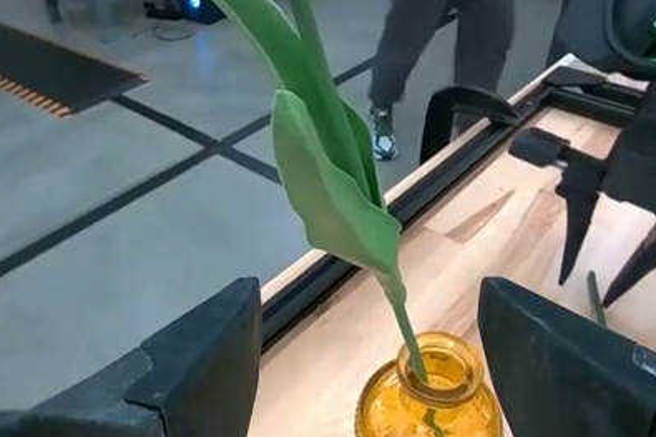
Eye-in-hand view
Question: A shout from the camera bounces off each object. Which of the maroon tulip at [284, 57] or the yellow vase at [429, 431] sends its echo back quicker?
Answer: the maroon tulip

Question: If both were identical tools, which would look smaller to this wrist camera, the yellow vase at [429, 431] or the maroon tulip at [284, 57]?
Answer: the yellow vase

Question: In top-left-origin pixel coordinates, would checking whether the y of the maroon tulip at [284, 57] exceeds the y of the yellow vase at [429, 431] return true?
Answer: no

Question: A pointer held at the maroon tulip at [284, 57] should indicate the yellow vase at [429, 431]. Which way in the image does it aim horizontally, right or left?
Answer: right

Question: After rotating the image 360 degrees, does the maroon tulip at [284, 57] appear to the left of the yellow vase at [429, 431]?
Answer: yes

